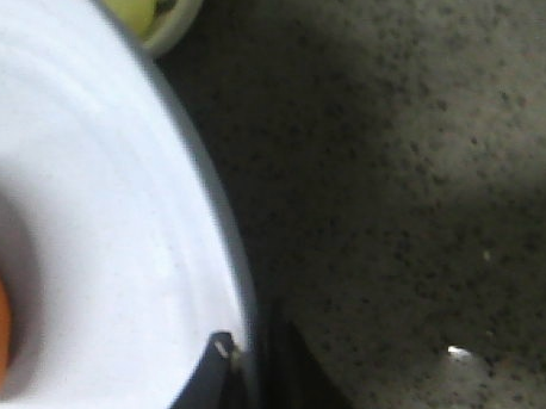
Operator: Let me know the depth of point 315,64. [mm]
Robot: 168
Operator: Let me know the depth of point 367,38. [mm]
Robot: 159
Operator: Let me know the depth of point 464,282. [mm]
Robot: 150
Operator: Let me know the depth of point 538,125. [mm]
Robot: 139
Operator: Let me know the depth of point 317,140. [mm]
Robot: 168
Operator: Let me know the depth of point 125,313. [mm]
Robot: 148
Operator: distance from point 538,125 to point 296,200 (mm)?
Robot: 66
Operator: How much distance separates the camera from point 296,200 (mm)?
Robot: 173
